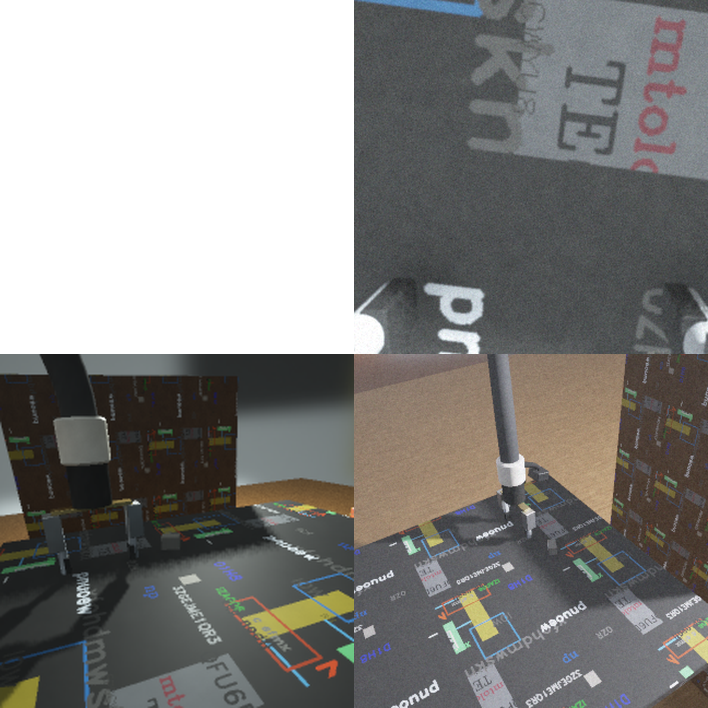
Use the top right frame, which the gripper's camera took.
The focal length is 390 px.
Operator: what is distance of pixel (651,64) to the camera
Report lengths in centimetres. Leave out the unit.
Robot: 13.7
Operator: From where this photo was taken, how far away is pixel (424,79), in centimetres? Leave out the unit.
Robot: 14.6
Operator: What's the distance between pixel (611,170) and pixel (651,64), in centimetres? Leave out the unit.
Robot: 4.0
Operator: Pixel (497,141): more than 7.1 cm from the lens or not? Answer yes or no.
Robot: yes
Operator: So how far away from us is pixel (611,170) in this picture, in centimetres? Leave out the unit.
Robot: 14.5
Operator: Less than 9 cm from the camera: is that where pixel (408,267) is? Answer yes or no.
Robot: no
